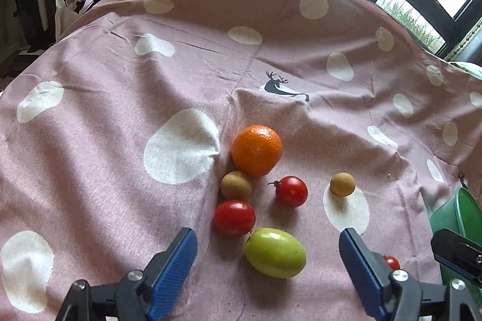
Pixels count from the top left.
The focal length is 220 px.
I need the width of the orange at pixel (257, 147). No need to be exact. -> 0.04 meters.
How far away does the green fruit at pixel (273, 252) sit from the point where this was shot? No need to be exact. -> 0.14 meters.
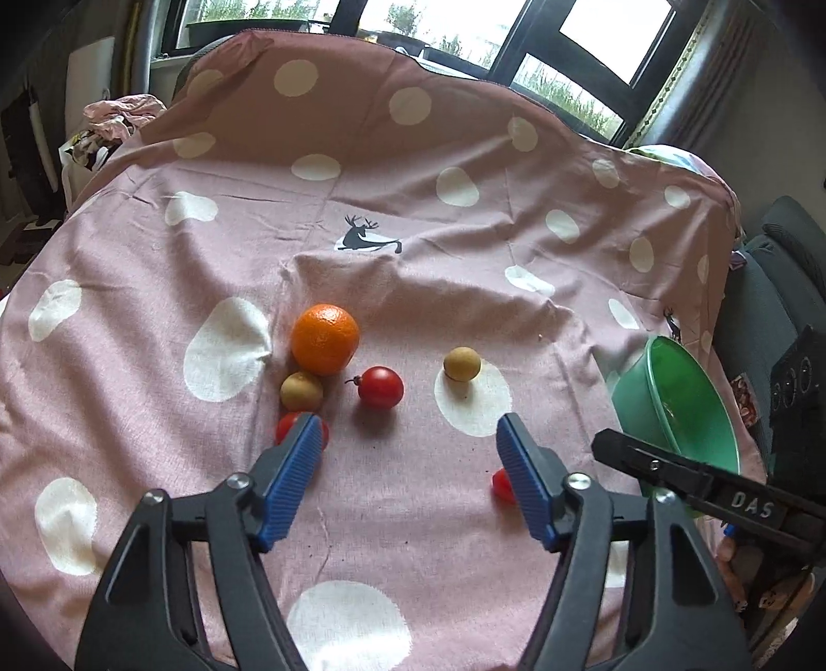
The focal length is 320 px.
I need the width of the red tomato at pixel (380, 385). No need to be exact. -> 0.03 meters.
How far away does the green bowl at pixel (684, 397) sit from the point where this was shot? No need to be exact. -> 0.29 meters.
